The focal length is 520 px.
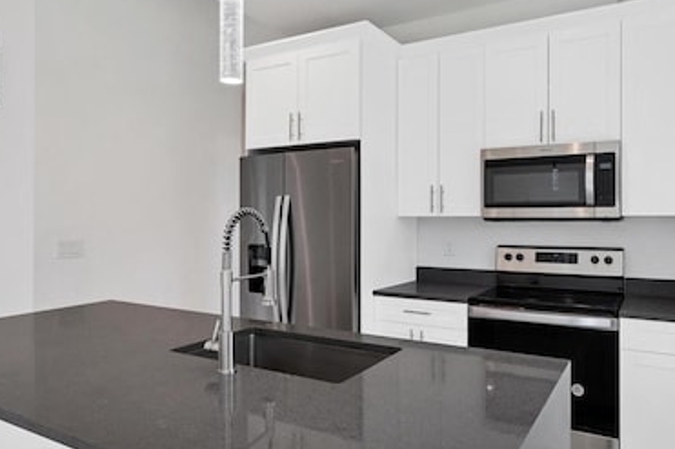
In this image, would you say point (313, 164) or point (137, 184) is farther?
point (137, 184)

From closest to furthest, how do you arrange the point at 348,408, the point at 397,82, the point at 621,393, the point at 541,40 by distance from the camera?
the point at 348,408
the point at 621,393
the point at 541,40
the point at 397,82

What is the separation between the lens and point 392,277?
3.27m

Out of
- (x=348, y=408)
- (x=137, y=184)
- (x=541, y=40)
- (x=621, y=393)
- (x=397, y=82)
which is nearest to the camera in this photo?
(x=348, y=408)

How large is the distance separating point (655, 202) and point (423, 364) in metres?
1.77

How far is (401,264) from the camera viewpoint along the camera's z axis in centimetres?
339

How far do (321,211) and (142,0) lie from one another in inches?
92.2

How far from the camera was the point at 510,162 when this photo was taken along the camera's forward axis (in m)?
2.84

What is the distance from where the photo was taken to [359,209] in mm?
2987

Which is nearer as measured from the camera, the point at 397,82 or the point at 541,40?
the point at 541,40

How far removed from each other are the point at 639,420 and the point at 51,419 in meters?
2.31

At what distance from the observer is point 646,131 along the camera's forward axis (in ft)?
8.14

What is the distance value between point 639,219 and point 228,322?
7.98 feet

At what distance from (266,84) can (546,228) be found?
78.9 inches

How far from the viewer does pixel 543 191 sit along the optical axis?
8.97 feet

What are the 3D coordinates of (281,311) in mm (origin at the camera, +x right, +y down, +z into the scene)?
(-322, 518, 3189)

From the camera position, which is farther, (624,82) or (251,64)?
(251,64)

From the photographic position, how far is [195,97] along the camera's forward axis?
4529 mm

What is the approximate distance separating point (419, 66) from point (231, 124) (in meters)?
2.19

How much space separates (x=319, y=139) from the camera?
3.20m

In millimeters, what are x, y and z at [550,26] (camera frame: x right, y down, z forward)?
(1156, -1073, 2716)

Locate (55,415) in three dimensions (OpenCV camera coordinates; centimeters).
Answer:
(-56, 38, 112)

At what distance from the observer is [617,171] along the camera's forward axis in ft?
8.28
